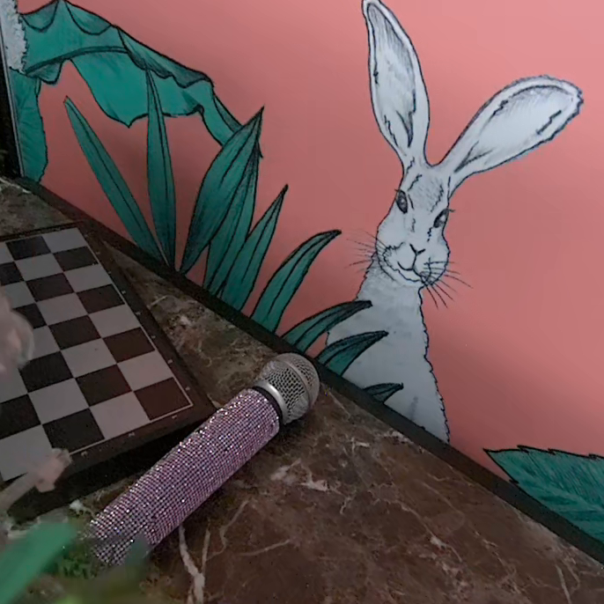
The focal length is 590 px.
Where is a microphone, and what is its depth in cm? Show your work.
Position in the image: (191, 472)
Edge pixels: (96, 557), (312, 364)
Apparent span = √((312 − 96)² + (557 − 364)²) = 290 px
Real span ≈ 19.5 cm
Distance = focal length × real span ÷ apparent span = 590 × 19.5 ÷ 290 = 39.7 cm
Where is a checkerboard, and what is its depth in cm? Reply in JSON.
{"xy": [97, 387], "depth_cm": 44.2}
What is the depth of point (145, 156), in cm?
60.5
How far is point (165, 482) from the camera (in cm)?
38.2
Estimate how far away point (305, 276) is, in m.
0.555
